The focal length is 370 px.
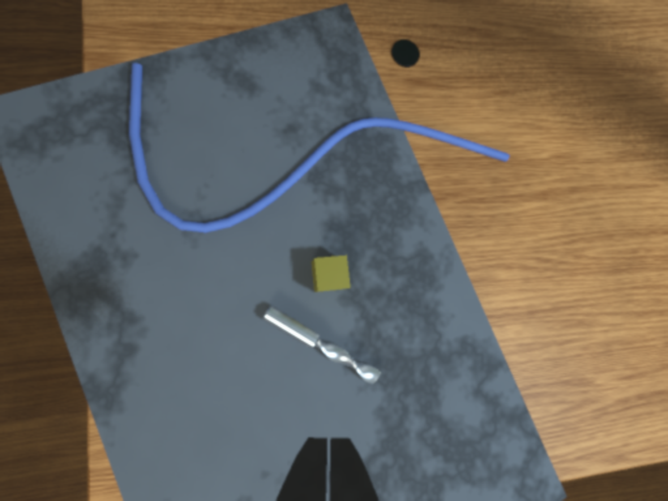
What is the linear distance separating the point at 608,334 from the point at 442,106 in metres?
0.236

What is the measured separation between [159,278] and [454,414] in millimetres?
238

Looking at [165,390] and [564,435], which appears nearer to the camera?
[165,390]

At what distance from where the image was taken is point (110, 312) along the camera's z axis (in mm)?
254

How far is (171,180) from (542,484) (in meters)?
0.361

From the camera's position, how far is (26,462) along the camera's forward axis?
791 mm

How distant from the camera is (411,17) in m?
0.324

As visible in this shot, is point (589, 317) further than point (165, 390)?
Yes

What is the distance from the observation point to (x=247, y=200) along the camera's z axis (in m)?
0.279

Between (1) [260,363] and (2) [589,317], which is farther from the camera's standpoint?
(2) [589,317]

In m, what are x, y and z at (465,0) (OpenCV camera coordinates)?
(0.118, -0.224, 0.335)

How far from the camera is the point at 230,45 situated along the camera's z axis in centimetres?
29.4

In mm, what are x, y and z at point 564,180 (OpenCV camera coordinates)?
(201, -61, 325)

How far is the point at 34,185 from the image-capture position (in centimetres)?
25.8

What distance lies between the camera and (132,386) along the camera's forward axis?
25.0 centimetres

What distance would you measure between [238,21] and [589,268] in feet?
1.164

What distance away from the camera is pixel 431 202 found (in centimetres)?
30.2
